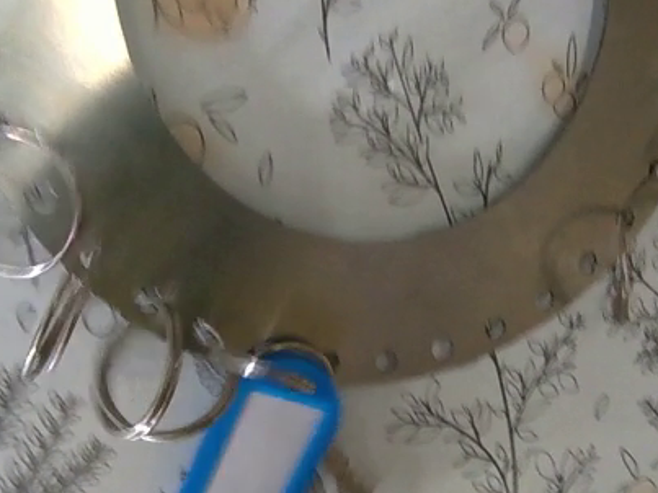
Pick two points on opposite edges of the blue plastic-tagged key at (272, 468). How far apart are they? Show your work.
Actual size ≈ 2.2 cm
Endpoints: (208, 427), (309, 491)
Size in pixels = √((309 − 208)² + (491 − 427)²) = 120 px
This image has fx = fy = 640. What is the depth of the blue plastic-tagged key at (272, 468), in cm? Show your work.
Depth = focal length × actual size ÷ size in pixels = 640 × 2.2 ÷ 120 = 11.7 cm
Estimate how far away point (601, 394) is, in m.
0.139
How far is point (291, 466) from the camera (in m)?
0.111
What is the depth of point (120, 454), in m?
0.116
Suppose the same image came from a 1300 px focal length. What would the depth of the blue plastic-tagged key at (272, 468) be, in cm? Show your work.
Depth = focal length × actual size ÷ size in pixels = 1300 × 2.2 ÷ 120 = 23.8 cm
